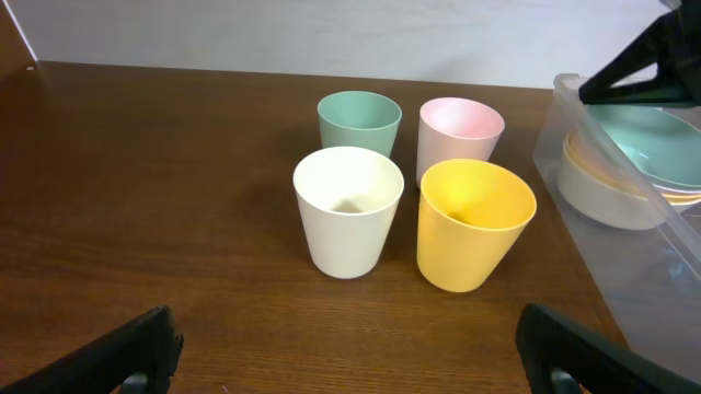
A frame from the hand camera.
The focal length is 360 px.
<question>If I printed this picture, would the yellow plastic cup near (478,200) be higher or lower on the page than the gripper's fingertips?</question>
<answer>higher</answer>
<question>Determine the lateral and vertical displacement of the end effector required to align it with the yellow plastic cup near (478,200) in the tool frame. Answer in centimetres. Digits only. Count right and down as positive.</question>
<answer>[10, 6]</answer>
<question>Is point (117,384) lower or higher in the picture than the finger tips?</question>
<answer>lower</answer>
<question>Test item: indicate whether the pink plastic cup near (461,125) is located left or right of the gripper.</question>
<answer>right</answer>
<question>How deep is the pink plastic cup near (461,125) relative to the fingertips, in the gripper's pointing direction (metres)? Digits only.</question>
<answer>0.29</answer>
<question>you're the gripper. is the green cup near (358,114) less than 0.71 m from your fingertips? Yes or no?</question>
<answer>yes</answer>
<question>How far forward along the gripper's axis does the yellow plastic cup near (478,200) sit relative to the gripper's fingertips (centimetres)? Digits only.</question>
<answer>19</answer>
